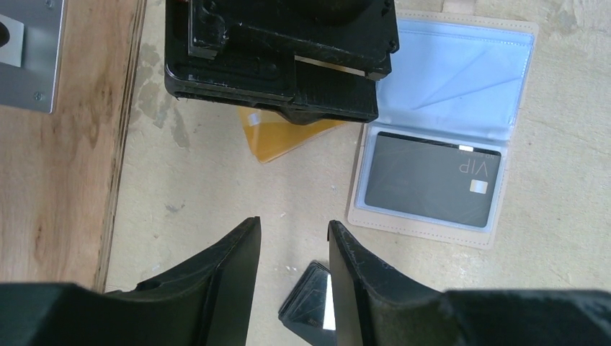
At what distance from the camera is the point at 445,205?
224 millimetres

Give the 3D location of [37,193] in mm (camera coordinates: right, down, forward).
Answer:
(-234, 15, 262)

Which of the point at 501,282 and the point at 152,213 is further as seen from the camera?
the point at 152,213

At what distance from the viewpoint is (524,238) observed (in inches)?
8.62

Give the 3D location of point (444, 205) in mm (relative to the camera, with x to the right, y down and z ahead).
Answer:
(97, 21, 224)

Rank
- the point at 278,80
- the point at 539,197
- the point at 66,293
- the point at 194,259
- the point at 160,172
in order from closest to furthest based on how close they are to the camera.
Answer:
the point at 66,293 < the point at 194,259 < the point at 278,80 < the point at 539,197 < the point at 160,172

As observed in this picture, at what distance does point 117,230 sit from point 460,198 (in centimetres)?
28.2

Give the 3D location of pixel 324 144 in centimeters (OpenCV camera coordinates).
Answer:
(1.1, -2.4, 23.7)

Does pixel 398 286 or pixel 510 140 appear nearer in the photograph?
pixel 398 286

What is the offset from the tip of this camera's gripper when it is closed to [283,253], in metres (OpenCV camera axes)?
(-0.013, 0.037, 0.098)

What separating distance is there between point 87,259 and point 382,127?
0.266m

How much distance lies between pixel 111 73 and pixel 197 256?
0.735 feet

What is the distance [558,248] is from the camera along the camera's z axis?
0.708 ft

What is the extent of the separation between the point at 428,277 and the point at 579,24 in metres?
0.203

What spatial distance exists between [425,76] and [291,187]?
0.127 m

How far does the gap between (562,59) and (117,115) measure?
33.2 cm

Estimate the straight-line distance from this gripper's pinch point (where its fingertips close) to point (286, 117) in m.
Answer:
0.081

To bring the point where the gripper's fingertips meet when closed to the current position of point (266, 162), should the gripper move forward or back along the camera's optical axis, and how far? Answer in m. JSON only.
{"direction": "forward", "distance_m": 0.095}

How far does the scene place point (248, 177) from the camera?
0.247 m

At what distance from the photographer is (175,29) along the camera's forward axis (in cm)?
10.7

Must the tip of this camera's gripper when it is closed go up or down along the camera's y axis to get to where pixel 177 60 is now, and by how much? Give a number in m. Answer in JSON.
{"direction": "up", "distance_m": 0.064}

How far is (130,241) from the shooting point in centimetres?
26.6

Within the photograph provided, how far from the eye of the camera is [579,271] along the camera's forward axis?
0.704 ft

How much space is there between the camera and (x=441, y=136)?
221 millimetres

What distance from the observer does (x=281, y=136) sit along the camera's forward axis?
0.231 m

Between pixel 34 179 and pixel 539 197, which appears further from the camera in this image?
pixel 34 179

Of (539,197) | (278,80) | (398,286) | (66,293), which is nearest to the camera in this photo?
(66,293)
